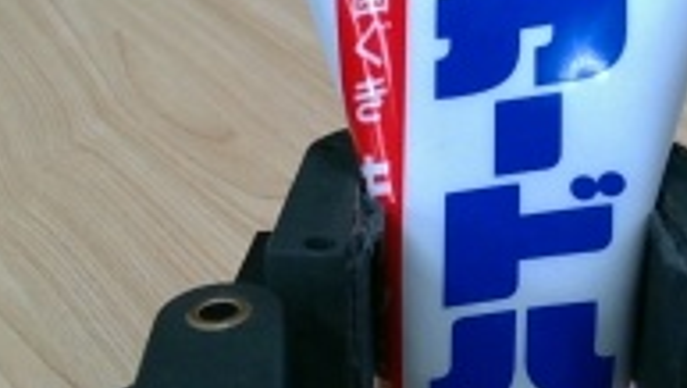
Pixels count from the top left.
**Question:** Is the surface at (290, 126) further back in the scene than the tube at (532, 94)? (Y/N)
**Answer:** Y

**Question:** distance from the tube at (532, 94) to the surface at (290, 126)?
**Answer:** Roughly 0.243 metres.

**Question:** I'd like the distance from the camera to the surface at (233, 51).
**Answer:** It's 0.350 metres away.

**Question:** Depth reading at the surface at (23, 80)?
**Answer:** It's roughly 0.360 metres from the lens.

**Question:** Can you measure the surface at (468, 268) to the surface at (233, 51)?
**Answer:** About 0.284 metres.

**Question:** Nearer to camera: the surface at (468, 268), or the surface at (154, 30)?
**Answer:** The surface at (468, 268), it seems.

**Question:** Along the viewing direction, how far away is the surface at (411, 12)?
**Answer:** 0.074 metres.

**Question:** What's the length of the vector from the surface at (154, 30) to the surface at (411, 12)?
**Answer:** Approximately 0.314 metres.

